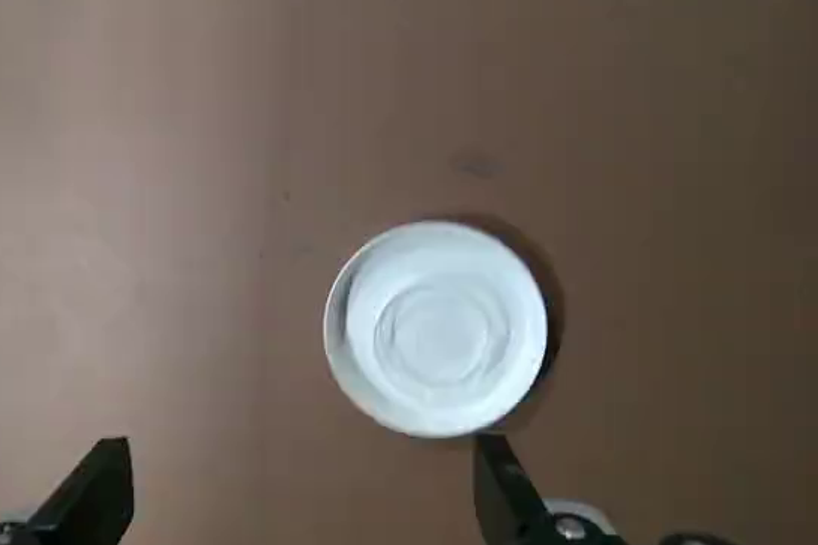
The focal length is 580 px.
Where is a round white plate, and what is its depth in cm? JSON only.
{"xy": [436, 317], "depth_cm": 50.0}
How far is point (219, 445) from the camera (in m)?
0.550
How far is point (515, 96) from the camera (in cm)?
46.7
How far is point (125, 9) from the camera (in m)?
0.499
